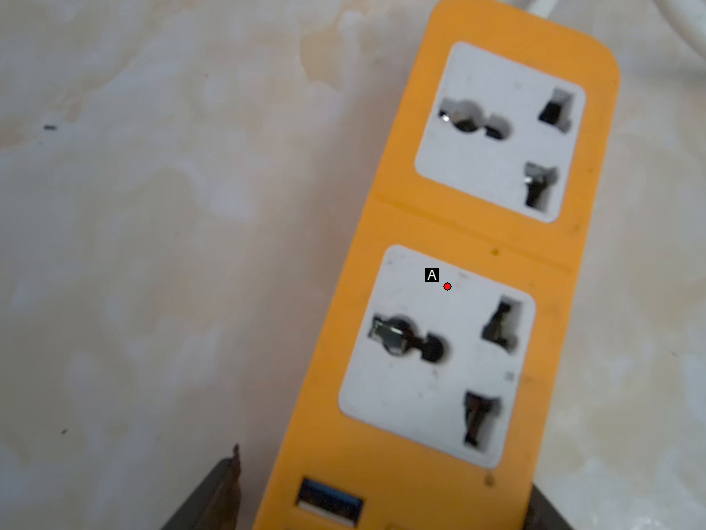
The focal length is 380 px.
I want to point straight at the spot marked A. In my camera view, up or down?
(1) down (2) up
2

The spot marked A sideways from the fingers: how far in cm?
right by 1.6 cm

